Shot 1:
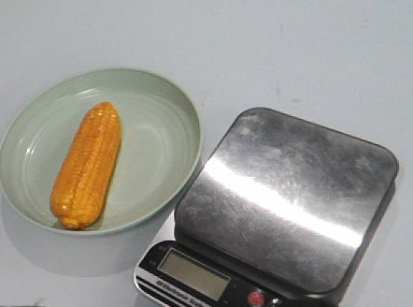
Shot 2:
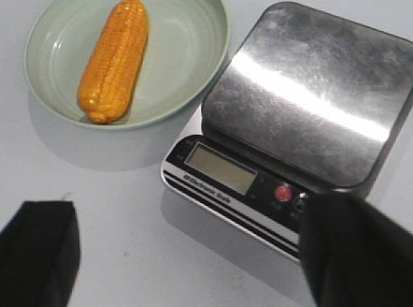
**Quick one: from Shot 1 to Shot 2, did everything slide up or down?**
up

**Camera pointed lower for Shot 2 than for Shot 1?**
yes

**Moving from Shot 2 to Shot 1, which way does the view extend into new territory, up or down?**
up

